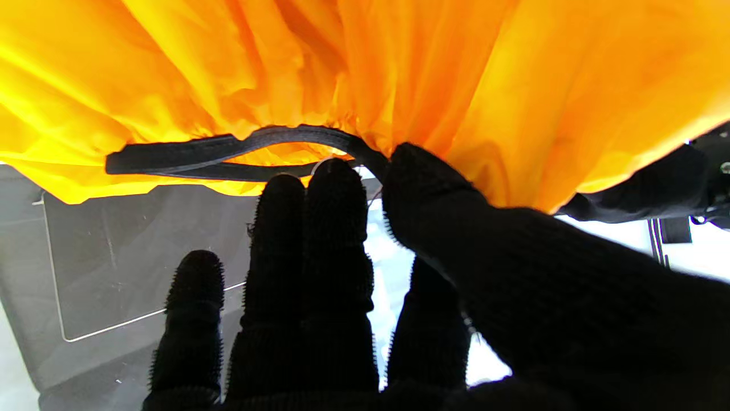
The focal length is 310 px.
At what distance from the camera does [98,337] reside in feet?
1.34

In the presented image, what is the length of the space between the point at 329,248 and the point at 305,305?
0.02 meters

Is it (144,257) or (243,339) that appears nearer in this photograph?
(243,339)

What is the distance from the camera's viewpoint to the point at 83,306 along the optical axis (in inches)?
15.89

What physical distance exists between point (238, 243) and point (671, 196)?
0.56 meters

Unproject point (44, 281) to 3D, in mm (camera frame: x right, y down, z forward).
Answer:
(-388, 95, 382)

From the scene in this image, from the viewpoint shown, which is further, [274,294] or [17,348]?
[17,348]

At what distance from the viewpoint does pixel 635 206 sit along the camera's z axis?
0.851 ft

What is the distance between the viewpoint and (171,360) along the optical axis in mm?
97

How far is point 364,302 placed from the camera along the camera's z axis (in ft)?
0.29

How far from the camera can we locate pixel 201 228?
0.51m

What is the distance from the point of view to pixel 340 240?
8.9cm

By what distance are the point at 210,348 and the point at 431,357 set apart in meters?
0.07

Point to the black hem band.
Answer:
(228, 149)

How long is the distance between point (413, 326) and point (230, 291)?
500 millimetres

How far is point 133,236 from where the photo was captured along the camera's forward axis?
1.476ft

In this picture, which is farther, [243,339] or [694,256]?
[694,256]

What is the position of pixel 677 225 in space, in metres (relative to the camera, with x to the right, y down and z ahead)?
(0.929, 0.060, 0.881)
